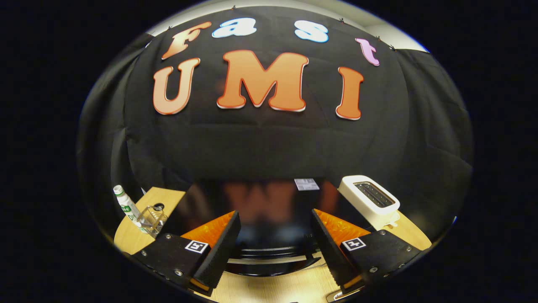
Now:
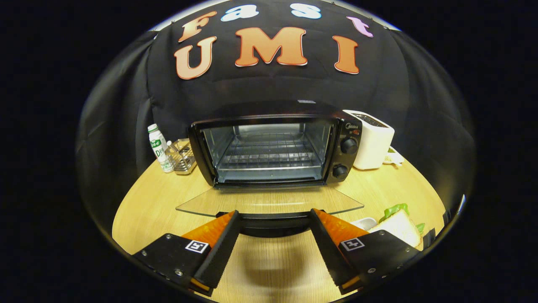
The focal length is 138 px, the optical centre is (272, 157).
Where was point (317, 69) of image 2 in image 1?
[315, 115]
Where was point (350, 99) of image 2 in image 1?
[348, 151]
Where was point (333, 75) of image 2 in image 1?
[333, 123]
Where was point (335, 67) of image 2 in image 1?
[336, 112]
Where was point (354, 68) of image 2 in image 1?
[356, 112]
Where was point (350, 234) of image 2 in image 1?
on the gripper
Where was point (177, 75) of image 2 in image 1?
[153, 106]
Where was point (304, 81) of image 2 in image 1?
[299, 131]
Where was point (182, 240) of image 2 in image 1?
on the gripper
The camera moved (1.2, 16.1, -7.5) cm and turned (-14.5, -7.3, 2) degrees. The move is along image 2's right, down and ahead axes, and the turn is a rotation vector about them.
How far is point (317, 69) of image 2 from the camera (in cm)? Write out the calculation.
Same point in image 1: (315, 115)
Lens distortion: too large to triangulate
Estimated depth ≈ 49.3 cm
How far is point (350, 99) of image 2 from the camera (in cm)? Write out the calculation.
Same point in image 1: (348, 151)
Lens distortion: too large to triangulate
Estimated depth ≈ 57.2 cm
